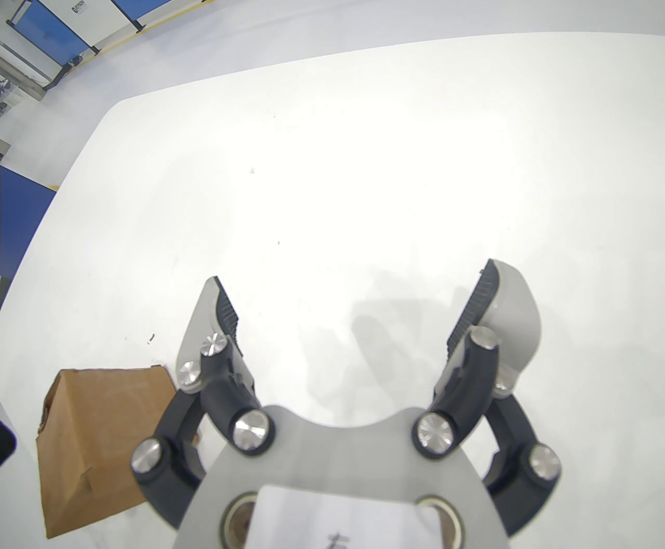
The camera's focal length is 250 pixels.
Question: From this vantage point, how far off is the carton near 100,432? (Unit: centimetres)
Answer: ~14.0cm

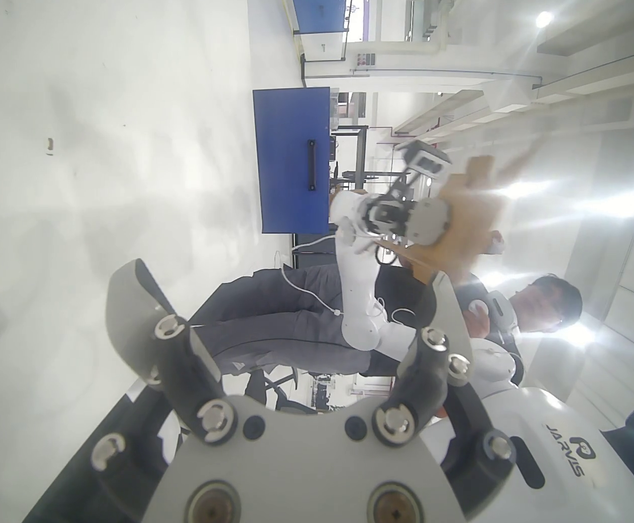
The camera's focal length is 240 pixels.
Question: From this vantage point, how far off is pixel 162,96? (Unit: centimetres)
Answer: ~25.3cm

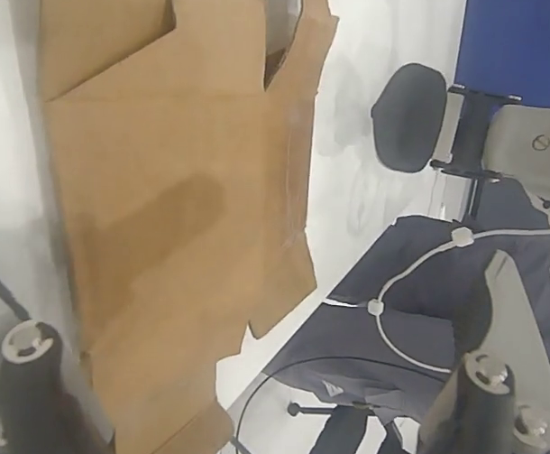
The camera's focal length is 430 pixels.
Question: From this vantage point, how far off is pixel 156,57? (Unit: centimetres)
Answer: ~12.3cm

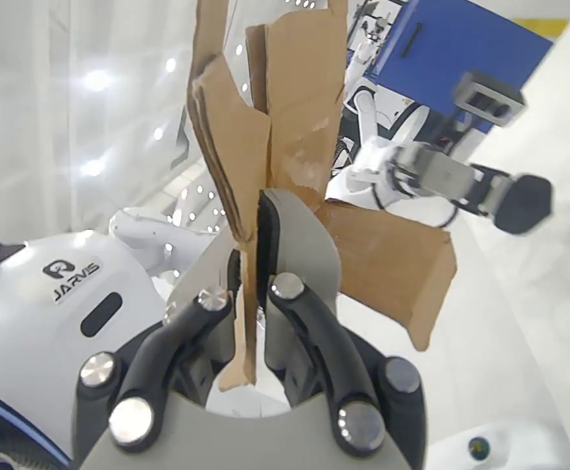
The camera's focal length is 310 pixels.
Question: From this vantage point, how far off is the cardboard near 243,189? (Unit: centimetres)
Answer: ~9.3cm

